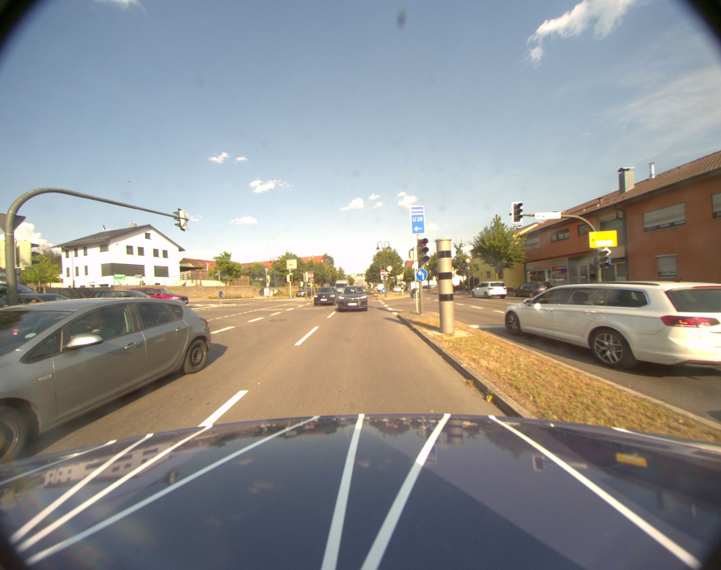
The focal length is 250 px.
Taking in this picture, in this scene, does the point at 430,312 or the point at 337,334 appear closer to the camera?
the point at 337,334

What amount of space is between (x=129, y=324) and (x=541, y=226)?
3585 centimetres

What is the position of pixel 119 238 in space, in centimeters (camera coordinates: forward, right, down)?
(3756, -3594, -731)

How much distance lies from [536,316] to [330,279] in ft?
215

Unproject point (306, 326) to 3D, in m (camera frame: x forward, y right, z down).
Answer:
(10.85, -2.37, 1.66)

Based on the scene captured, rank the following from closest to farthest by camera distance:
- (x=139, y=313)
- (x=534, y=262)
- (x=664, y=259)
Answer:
(x=139, y=313) → (x=664, y=259) → (x=534, y=262)

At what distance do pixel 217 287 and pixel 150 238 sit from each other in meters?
12.6

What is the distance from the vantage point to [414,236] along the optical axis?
11.4 meters

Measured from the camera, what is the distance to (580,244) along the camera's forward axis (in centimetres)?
2241

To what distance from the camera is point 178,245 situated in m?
45.6

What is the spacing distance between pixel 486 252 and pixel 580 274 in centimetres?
864

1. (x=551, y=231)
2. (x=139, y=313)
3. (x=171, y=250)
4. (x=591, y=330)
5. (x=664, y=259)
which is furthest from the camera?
(x=171, y=250)

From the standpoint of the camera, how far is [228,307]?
71.3ft

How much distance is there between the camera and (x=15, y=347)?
2943 millimetres

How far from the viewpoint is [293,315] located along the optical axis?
1535 cm

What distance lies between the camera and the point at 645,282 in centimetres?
1749

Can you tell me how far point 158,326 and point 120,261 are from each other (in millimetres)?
46754

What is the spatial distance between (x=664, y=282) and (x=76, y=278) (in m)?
67.3

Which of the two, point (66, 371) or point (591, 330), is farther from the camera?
point (591, 330)

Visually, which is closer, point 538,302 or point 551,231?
point 538,302

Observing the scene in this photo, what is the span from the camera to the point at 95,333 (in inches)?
130

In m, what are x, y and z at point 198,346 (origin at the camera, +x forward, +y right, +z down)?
(5.00, -3.22, 1.16)

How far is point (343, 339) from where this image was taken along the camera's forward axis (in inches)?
316
